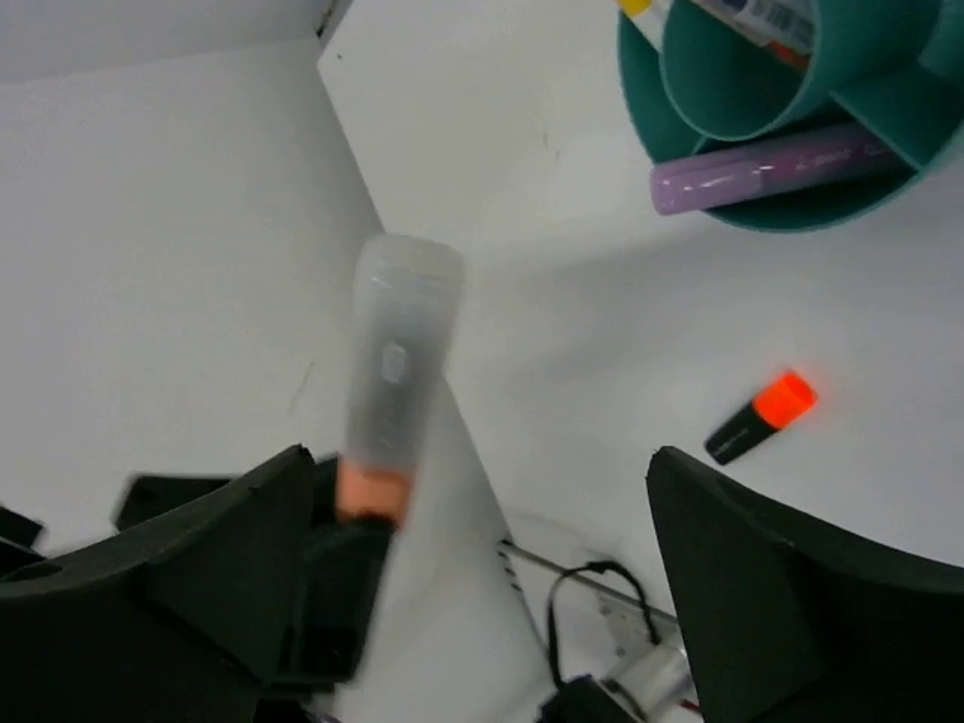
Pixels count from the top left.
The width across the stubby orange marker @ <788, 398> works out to 2.5 centimeters.
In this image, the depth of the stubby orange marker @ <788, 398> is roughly 37.4 centimeters.
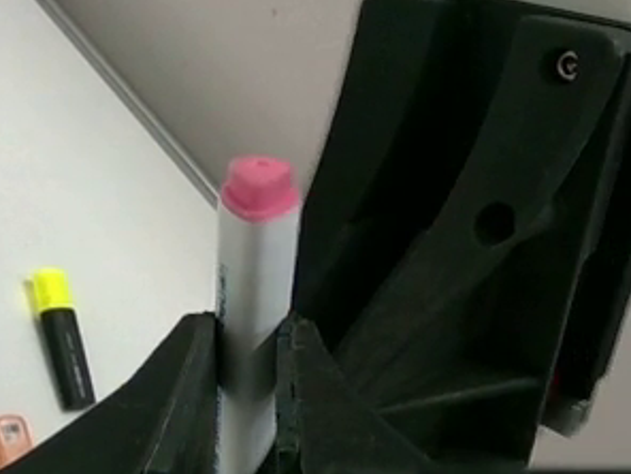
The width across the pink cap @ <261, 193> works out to 1.1 centimeters.
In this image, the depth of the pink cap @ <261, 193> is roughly 13.0 centimeters.
